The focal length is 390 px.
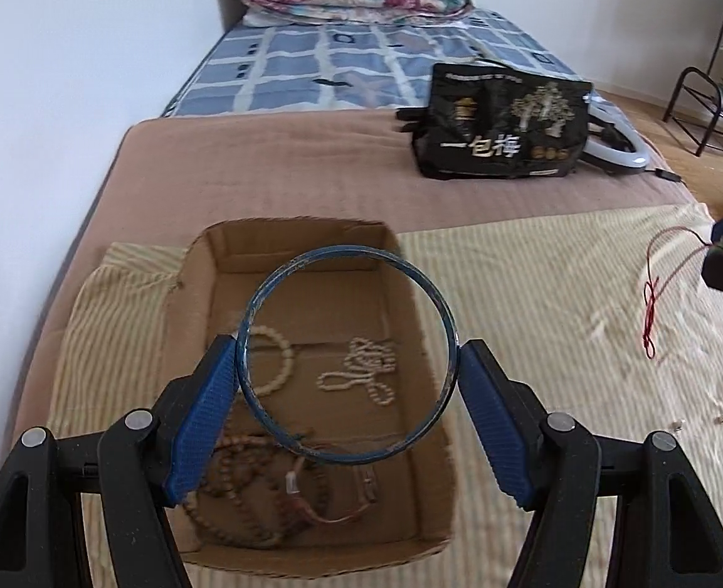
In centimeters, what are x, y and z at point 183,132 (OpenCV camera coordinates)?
(-26.3, -23.3, 49.1)

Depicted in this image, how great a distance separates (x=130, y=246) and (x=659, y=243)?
657 millimetres

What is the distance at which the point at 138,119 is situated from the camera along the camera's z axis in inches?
20.19

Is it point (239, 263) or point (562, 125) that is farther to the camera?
point (562, 125)

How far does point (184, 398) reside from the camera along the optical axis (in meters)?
0.084

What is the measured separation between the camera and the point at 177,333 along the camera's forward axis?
260 millimetres

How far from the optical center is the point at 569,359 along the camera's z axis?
0.318 m

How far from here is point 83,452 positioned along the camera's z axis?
66mm

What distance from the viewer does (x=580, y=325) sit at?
1.119 ft

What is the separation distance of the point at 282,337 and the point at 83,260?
0.834 ft

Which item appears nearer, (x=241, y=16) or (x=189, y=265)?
(x=189, y=265)

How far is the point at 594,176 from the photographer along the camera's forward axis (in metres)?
0.500

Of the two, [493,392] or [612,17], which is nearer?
[493,392]

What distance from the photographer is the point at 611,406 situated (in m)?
0.290

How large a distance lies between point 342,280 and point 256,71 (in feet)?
1.965

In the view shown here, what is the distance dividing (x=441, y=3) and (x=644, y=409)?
1.142 metres

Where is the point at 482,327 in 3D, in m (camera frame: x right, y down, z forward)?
(0.109, 0.032, 0.338)
